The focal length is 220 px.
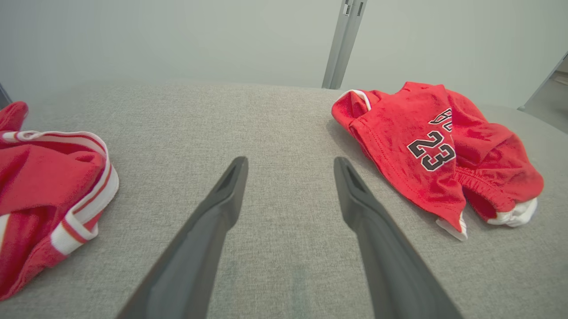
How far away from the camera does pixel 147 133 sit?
9.67 inches

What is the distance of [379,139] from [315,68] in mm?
542

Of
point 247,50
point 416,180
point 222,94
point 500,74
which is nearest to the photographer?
point 416,180

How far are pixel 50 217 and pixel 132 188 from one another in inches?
2.41

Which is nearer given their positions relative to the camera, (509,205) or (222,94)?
(509,205)

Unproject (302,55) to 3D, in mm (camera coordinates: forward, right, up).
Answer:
(676, 51, 300)

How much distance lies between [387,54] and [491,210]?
0.661 meters

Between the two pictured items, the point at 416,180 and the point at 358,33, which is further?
the point at 358,33

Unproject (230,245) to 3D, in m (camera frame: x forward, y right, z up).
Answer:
(0.163, -0.042, -0.071)

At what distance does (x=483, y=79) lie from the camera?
33.30 inches

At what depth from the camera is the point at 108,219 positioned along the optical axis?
16.4 cm

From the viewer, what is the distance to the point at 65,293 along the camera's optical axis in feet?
0.412

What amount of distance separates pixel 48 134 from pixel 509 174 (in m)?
0.412

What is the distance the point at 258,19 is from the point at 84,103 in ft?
1.540

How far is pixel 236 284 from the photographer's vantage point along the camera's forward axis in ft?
0.475

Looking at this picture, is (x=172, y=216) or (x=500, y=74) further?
(x=500, y=74)

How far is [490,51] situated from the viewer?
0.774 metres

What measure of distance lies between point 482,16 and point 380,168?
85.6 centimetres

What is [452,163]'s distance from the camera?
206 mm

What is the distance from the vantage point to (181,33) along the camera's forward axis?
583 millimetres

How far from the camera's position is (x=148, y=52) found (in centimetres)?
59.8

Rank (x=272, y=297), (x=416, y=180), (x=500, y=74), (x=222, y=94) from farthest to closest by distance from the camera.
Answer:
1. (x=500, y=74)
2. (x=222, y=94)
3. (x=416, y=180)
4. (x=272, y=297)

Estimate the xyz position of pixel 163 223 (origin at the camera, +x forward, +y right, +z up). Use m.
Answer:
(0.168, -0.096, -0.057)
